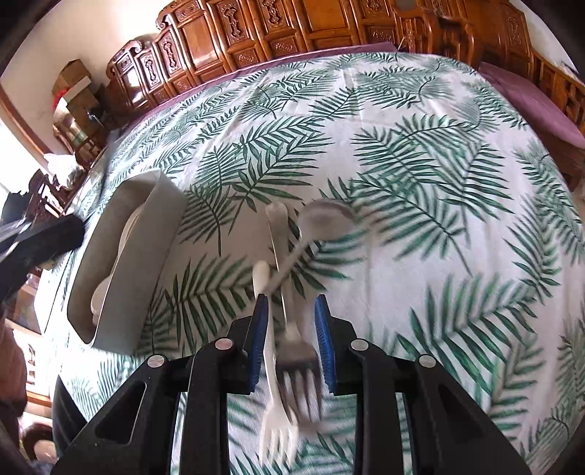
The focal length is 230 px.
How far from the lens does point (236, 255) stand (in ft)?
0.62

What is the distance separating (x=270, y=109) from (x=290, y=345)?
0.32 metres

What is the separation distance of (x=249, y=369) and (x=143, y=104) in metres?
1.92

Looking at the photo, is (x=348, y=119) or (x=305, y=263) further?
(x=348, y=119)

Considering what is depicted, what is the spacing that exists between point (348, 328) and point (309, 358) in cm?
5.7

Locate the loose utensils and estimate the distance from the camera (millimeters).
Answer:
(288,256), 170 millimeters

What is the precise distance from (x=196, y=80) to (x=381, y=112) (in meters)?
1.35

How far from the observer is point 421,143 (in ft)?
0.62

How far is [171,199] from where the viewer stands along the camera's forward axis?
0.22 m

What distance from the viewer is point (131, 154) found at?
45.3 centimetres

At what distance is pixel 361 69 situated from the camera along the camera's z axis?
1.021 feet

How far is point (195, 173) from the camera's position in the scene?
27.4 centimetres

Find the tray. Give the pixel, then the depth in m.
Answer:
(146,234), 0.187 m

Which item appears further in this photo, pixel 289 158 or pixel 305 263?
pixel 289 158

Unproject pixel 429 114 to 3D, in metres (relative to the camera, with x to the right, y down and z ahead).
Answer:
(0.175, -0.168, 0.209)

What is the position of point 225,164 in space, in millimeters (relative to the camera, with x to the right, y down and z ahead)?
(-82, -102, 261)

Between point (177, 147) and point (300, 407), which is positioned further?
point (177, 147)

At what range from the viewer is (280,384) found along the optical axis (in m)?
0.13

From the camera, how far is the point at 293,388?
127 millimetres
